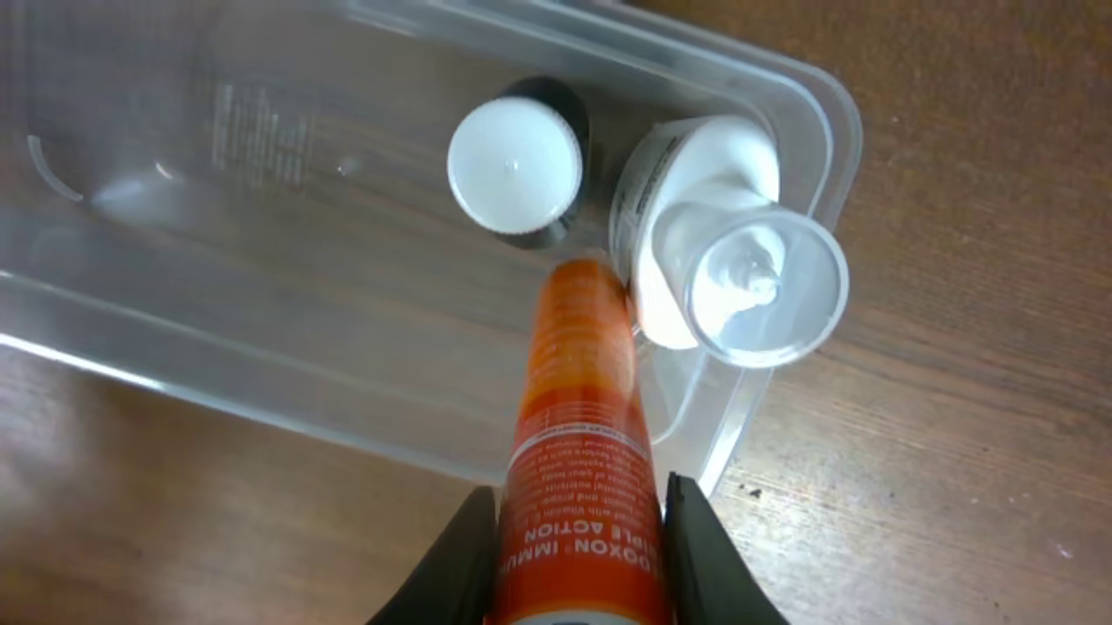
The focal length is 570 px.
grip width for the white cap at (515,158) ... 3.0 centimeters
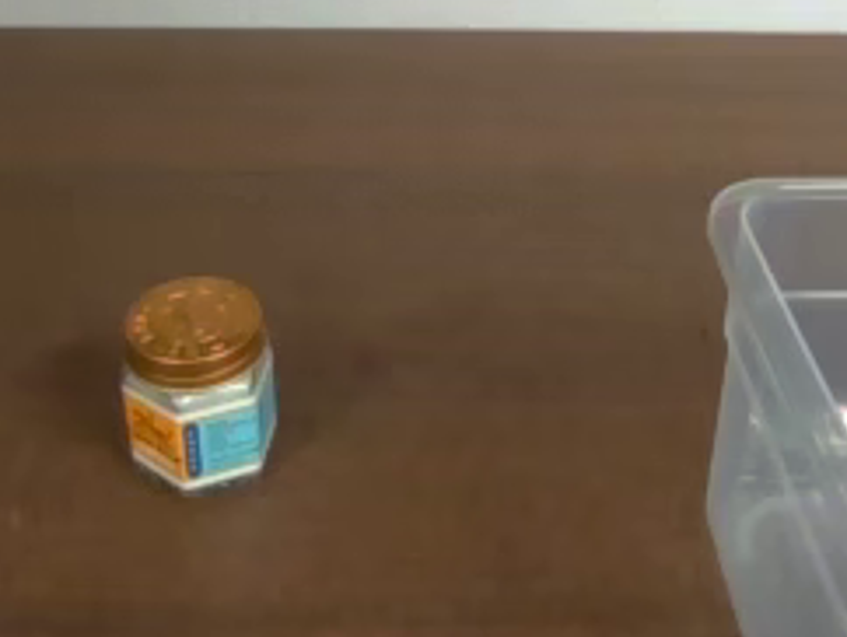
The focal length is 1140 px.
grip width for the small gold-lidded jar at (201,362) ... 4.3 centimeters
